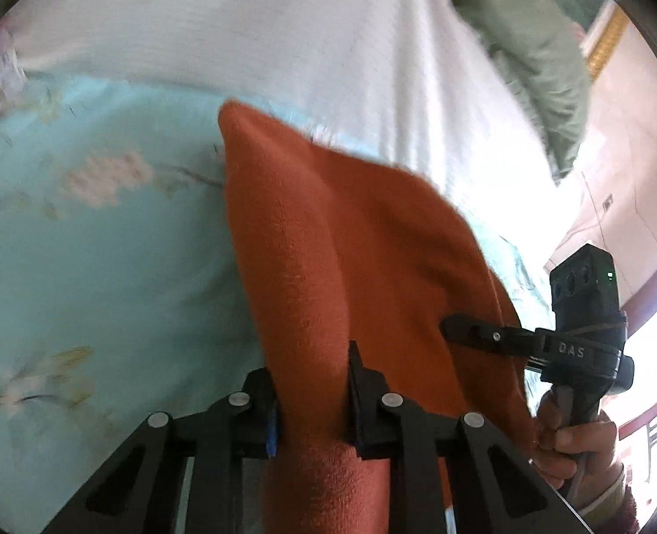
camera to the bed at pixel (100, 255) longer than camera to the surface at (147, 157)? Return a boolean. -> False
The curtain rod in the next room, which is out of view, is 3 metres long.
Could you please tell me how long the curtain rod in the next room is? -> The curtain rod in the next room is 3 metres long.
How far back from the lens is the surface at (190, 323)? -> 5.8 in
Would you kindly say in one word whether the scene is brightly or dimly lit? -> Brightly
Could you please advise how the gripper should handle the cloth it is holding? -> Grip firmly and lift gently.
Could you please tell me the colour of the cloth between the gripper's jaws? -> Rusty orange
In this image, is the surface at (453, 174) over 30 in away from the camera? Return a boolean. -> False
